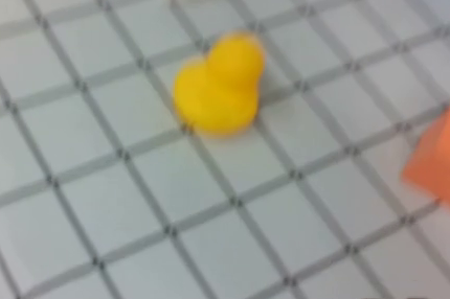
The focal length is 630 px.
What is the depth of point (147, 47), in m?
0.438
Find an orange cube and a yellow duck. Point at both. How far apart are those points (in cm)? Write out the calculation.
Orange cube: at (446, 164), depth ≈ 39.2 cm
Yellow duck: at (216, 90), depth ≈ 39.3 cm
Gap in the image plane ≈ 14.8 cm
Depth gap = 39.3 - 39.2 = 0.1 cm
Straight-line distance = sqrt(gap in the image plane^2 + depth gap^2) = sqrt(14.8^2 + 0.1^2) = 14.8 cm
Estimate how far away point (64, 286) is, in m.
0.344
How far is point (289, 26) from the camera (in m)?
0.477
